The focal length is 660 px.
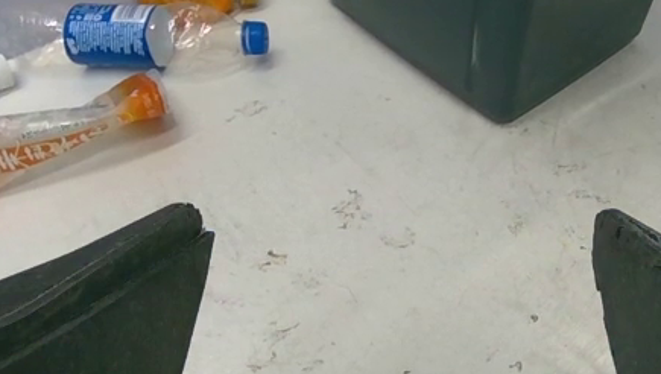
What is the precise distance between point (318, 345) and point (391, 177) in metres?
0.151

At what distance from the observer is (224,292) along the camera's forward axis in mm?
469

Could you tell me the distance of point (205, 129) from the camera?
22.56 inches

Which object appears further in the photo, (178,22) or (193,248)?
(178,22)

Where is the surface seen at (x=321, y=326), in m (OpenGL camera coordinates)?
(-0.004, -0.091, -0.446)

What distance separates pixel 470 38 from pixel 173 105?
0.266m

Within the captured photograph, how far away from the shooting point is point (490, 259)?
0.468 m

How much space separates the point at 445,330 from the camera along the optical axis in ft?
1.428

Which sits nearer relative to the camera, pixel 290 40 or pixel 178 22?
pixel 178 22

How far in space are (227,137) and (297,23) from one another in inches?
6.41

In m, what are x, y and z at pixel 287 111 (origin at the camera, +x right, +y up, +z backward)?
(-0.035, 0.066, -0.581)

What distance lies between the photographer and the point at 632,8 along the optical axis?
55.2 cm

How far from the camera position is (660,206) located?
483 millimetres

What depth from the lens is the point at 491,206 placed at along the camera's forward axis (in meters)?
0.499

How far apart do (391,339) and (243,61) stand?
31.1 cm

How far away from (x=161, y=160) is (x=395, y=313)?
0.770 ft

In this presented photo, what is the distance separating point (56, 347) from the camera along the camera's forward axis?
0.096 meters

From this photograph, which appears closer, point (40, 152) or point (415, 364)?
point (415, 364)

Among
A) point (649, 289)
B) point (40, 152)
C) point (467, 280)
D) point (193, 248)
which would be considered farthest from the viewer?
point (40, 152)

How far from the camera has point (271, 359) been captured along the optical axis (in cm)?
43.5

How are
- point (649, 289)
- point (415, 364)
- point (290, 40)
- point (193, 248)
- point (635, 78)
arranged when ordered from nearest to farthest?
1. point (649, 289)
2. point (193, 248)
3. point (415, 364)
4. point (635, 78)
5. point (290, 40)

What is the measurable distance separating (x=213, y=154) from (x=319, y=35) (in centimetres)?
17.4

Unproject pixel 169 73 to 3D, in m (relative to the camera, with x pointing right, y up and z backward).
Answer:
(-0.145, 0.104, -0.619)
